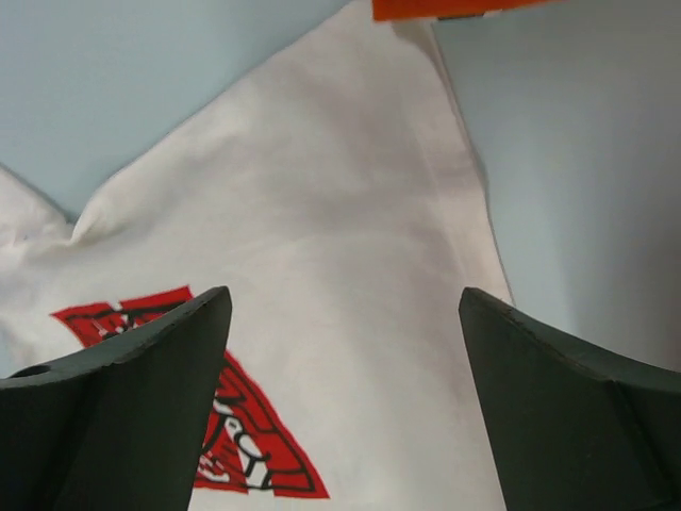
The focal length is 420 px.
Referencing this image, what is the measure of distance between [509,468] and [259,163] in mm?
266

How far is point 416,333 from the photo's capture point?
31.7 centimetres

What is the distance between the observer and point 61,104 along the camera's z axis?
1.211ft

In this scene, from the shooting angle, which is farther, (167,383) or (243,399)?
(243,399)

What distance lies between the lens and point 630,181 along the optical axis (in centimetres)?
23.4

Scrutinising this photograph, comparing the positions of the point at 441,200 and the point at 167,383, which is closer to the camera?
the point at 167,383

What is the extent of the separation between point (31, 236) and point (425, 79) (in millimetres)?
442

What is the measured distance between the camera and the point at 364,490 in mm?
397

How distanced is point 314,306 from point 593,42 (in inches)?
9.92

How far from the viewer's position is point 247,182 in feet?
1.062

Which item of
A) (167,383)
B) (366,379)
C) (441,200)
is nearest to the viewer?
(167,383)

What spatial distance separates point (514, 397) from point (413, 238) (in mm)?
194

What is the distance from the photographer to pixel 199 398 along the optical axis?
11.6 centimetres

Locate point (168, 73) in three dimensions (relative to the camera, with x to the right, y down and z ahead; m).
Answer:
(-0.136, -0.145, 0.318)

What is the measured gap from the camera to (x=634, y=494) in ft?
0.206

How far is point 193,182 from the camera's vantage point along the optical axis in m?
0.343

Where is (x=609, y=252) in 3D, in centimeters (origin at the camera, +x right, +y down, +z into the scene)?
(16.3, -0.5, 25.1)
